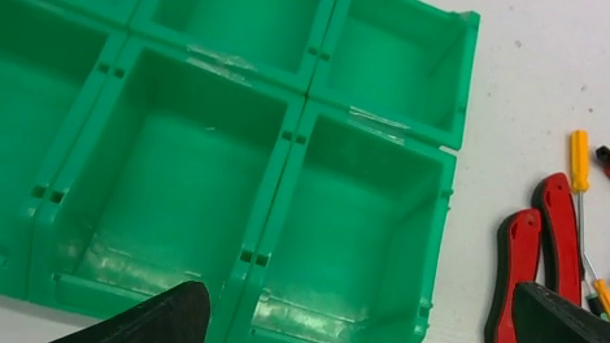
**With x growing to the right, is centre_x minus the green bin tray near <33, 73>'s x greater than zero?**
yes

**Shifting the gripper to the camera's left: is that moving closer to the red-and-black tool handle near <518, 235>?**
no

